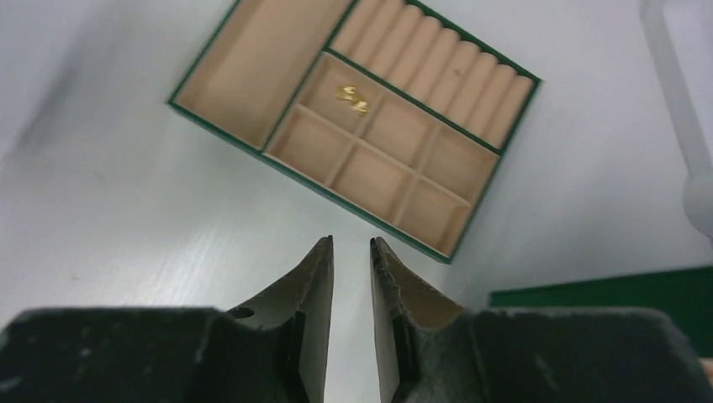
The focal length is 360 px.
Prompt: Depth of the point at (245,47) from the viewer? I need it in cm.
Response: 25.9 cm.

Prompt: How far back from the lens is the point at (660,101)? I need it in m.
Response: 0.306 m.

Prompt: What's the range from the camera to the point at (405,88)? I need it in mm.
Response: 257 mm.

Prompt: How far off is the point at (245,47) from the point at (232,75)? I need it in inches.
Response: 0.9 in.

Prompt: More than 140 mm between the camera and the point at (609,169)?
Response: Yes.

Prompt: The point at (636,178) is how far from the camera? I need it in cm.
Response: 29.8 cm.

